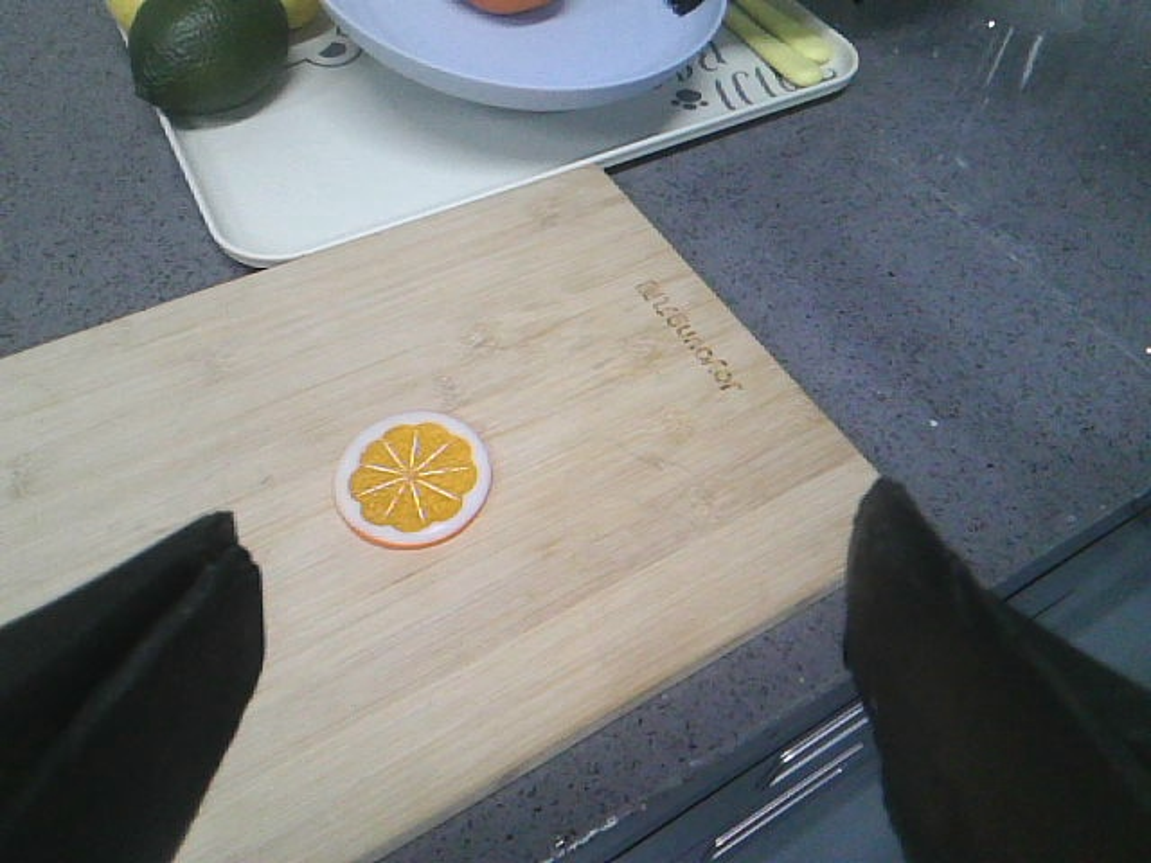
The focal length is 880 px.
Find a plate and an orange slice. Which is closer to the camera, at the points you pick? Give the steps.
Plate: at (569, 54), depth ≈ 48.4 cm
Orange slice: at (414, 475), depth ≈ 32.6 cm
Depths: 32.6 < 48.4
Answer: orange slice
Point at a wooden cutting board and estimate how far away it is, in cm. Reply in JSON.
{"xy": [673, 502], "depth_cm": 32.7}
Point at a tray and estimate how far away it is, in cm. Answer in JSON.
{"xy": [353, 151], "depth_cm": 46.5}
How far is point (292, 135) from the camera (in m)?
0.471
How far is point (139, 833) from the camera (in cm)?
8.0
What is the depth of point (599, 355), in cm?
36.9
